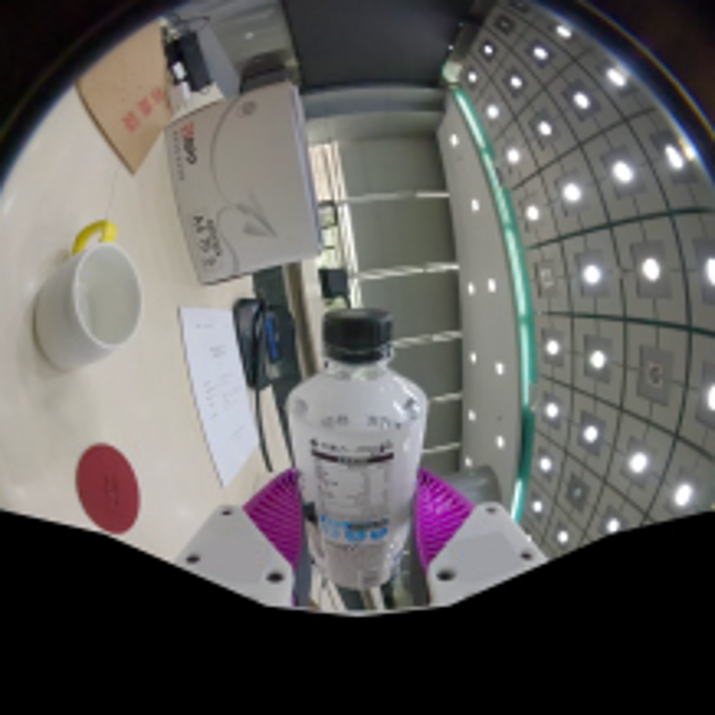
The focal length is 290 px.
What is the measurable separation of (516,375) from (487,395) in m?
1.139

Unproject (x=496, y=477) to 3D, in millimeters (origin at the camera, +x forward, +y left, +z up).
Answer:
(4205, -2397, -2067)

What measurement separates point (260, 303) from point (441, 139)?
532.8 cm

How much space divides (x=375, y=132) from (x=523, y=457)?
5.713m

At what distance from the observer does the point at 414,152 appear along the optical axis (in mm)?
4216

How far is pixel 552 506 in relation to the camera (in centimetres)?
248.5

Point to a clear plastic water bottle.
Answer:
(352, 444)

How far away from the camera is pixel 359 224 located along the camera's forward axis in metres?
4.698

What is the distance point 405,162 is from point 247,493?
5.500m

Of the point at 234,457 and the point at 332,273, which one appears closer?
the point at 234,457

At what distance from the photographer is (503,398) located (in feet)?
12.817

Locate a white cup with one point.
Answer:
(93, 300)

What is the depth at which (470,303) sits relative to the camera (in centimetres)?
469.5

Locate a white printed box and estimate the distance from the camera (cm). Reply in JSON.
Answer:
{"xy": [244, 175], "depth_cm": 33.8}

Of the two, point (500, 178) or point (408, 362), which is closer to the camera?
point (500, 178)

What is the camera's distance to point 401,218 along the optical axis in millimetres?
4689

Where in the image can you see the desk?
[90, 401]

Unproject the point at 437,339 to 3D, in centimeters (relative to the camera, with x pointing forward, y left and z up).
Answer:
(548.5, -157.9, 35.5)

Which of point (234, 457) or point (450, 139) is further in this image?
point (450, 139)

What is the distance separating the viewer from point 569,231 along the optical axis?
1826mm

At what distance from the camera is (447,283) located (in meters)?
5.133
